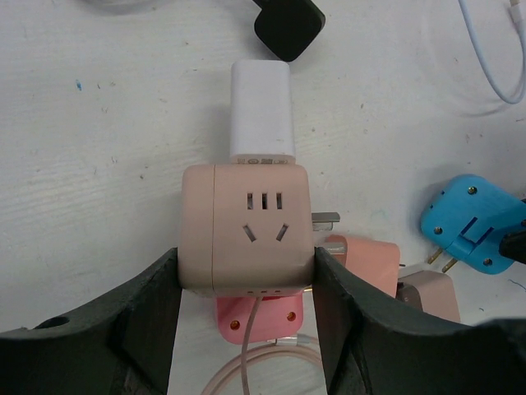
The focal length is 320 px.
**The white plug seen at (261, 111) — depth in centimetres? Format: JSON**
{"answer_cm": 15.4}

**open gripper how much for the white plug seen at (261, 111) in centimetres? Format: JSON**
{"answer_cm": 2.9}

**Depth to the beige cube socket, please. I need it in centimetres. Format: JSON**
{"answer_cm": 13.2}

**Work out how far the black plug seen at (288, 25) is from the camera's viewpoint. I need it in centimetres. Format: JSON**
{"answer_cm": 19.1}

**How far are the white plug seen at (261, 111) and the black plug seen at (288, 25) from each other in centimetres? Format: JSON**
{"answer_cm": 7.4}

